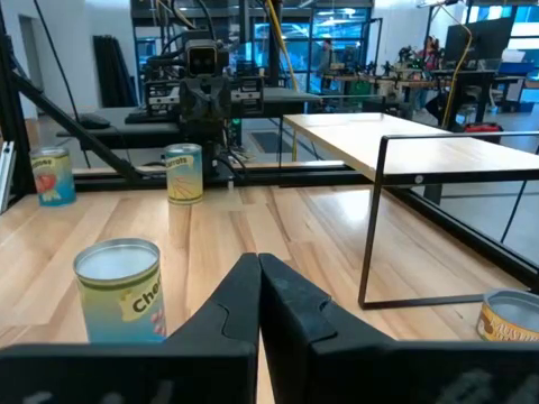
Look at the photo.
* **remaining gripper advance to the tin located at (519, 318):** 172 mm.
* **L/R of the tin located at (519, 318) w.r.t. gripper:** Right.
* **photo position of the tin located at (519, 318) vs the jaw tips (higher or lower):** Lower.
